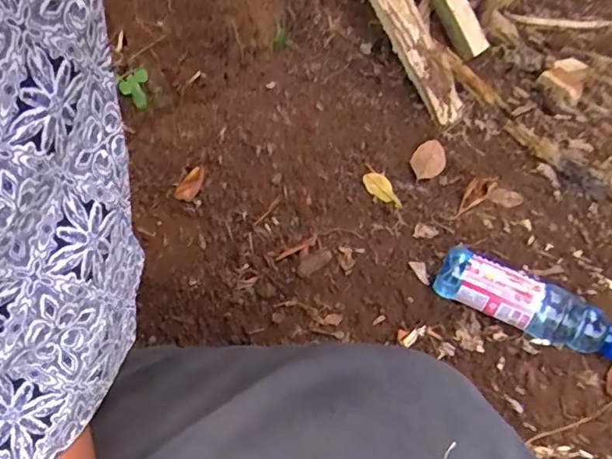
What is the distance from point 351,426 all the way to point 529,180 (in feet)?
2.857

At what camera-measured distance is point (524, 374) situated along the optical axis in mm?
660

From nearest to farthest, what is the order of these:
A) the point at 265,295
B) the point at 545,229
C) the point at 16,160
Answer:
the point at 16,160 < the point at 265,295 < the point at 545,229

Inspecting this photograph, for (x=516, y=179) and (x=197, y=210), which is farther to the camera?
(x=516, y=179)

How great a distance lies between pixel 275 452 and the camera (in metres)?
0.283

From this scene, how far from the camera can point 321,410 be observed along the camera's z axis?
0.952 ft

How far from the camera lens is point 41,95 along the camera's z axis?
17.4 cm

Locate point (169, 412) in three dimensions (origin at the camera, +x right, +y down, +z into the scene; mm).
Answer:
(-72, 96, 296)

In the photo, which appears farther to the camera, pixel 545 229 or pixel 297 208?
pixel 545 229

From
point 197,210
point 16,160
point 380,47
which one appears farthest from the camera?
point 380,47

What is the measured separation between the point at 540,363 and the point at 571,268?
8.64 inches

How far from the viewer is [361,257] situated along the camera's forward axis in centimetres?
75.4

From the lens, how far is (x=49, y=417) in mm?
204

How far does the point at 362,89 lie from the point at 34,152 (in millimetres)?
975

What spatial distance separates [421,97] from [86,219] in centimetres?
98.8

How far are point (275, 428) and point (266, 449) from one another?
1.1 centimetres

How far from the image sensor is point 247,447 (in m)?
0.283

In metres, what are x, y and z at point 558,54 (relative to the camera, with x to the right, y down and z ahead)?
(0.787, -0.547, 1.805)

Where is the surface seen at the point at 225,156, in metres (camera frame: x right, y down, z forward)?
(-0.117, -0.106, 0.820)

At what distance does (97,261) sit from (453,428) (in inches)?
7.92

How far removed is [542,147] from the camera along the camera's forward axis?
1.101 meters

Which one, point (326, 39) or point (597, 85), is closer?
point (326, 39)

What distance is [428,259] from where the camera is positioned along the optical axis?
78.1 centimetres
